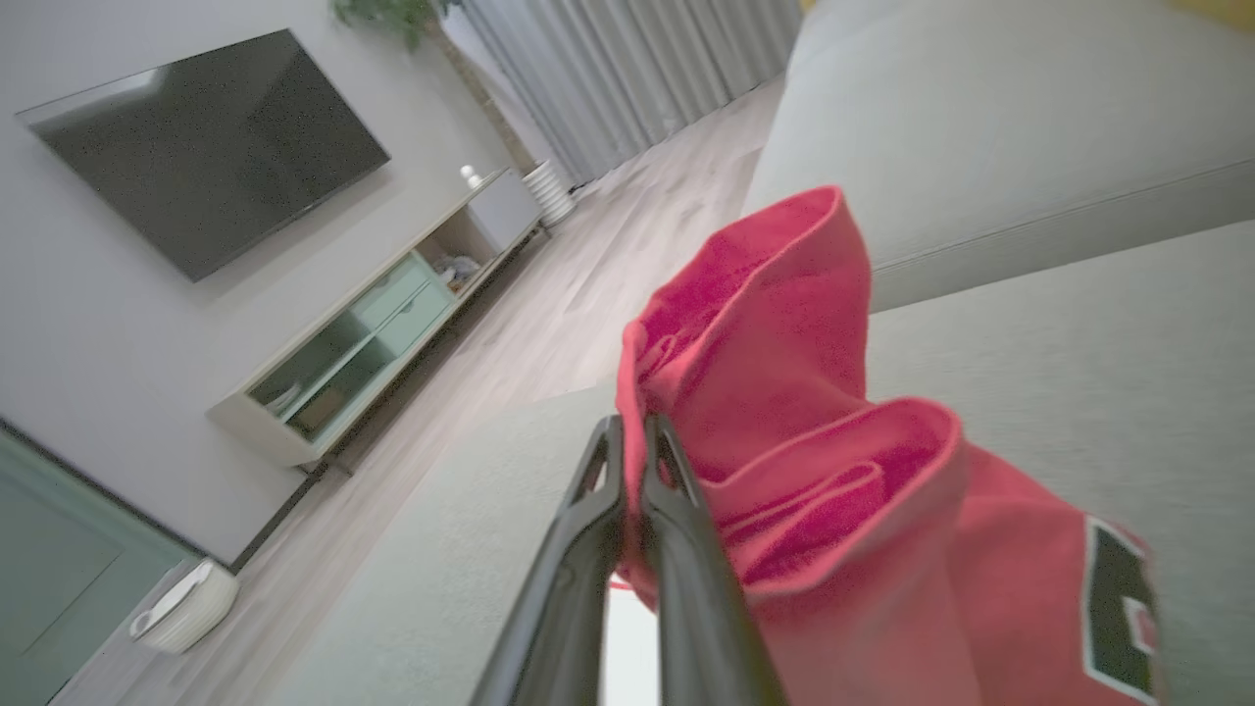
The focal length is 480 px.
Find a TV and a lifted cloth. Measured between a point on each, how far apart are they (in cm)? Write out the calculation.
TV: at (206, 146), depth ≈ 183.9 cm
Lifted cloth: at (776, 354), depth ≈ 12.2 cm
Gap in the image plane ≈ 196.3 cm
Depth gap = 183.9 - 12.2 = 171.7 cm
Total distance = sqrt(gap in the image plane^2 + depth gap^2) = sqrt(196.3^2 + 171.7^2) = 260.8 cm
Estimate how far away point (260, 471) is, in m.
1.85
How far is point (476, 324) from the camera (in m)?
2.56
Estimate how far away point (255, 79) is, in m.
2.04
